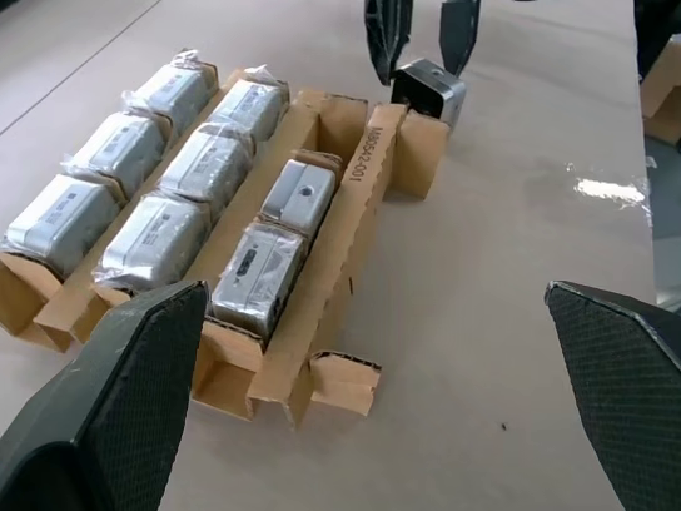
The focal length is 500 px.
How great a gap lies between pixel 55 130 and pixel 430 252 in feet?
0.758

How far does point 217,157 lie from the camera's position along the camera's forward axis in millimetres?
224

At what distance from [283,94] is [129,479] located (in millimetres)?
230

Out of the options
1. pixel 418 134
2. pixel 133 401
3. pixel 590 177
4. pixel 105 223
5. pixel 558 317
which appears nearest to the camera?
pixel 133 401

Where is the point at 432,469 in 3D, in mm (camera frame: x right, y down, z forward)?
(35, 81, 185)

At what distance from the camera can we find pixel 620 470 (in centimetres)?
7.8

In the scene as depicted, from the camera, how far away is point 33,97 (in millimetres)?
310

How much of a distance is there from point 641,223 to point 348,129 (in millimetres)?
173

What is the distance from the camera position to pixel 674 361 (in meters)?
0.066

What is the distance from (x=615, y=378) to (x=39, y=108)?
0.341 m

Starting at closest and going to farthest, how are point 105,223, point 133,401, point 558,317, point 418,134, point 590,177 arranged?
point 133,401 < point 558,317 < point 105,223 < point 418,134 < point 590,177

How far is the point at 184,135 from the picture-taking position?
251mm

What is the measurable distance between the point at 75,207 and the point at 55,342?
0.057 metres

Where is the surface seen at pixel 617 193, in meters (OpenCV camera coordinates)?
(0.164, -0.037, 0.293)

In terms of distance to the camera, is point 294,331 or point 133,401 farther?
point 294,331

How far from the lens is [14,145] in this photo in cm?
27.8

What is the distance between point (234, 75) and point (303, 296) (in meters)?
0.156

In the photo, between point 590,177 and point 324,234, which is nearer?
point 324,234

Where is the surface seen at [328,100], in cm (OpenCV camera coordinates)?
(-0.6, -8.3, 26.6)

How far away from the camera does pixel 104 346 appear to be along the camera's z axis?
2.73 inches

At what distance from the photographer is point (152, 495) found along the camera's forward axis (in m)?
0.073

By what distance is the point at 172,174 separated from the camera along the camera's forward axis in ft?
0.712

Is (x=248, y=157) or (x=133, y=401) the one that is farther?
(x=248, y=157)
